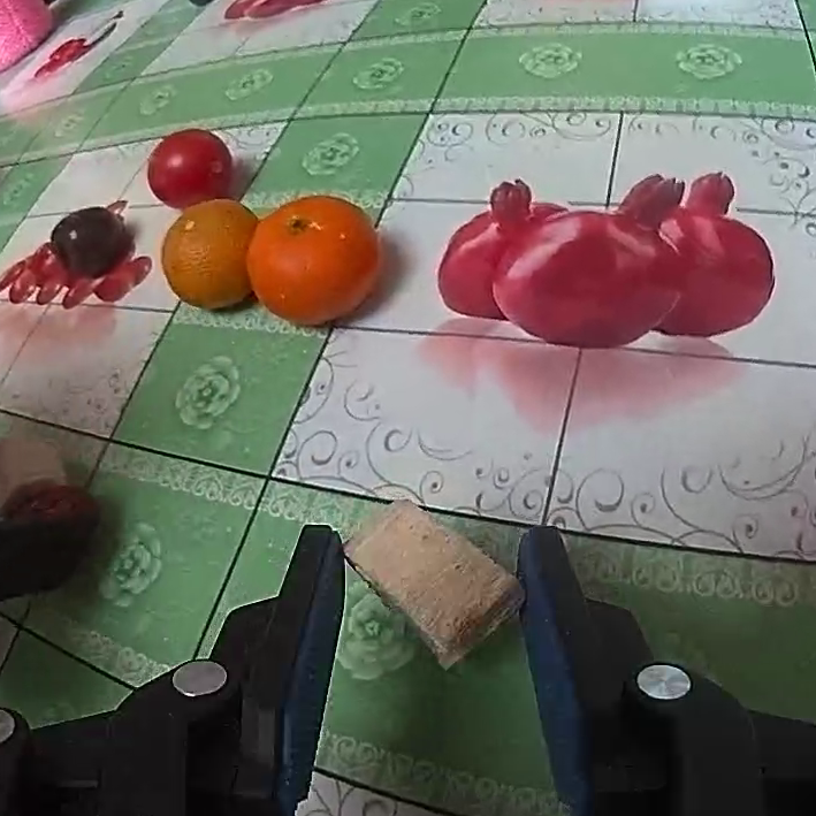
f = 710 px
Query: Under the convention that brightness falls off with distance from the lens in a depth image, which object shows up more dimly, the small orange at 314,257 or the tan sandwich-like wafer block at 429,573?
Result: the small orange
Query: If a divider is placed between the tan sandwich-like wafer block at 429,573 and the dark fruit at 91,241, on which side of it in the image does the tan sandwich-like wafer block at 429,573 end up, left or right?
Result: right
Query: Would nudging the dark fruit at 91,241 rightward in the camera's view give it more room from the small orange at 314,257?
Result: no
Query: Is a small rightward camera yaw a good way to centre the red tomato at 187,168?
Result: no
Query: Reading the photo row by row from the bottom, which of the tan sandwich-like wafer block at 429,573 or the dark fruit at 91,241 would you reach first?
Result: the tan sandwich-like wafer block
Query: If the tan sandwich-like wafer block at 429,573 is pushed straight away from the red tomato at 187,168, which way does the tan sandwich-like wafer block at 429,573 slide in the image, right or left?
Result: right
